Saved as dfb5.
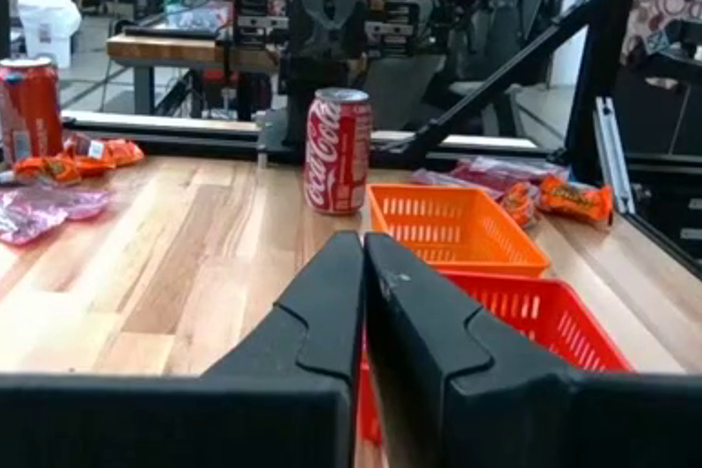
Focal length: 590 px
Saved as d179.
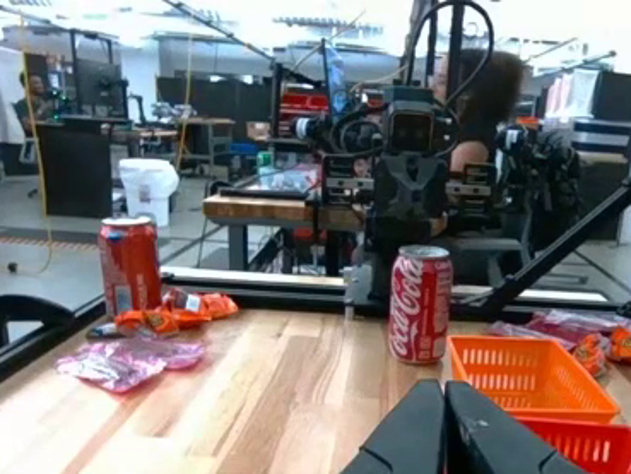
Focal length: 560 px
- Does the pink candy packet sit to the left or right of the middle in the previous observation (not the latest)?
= left
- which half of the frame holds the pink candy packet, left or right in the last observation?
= left
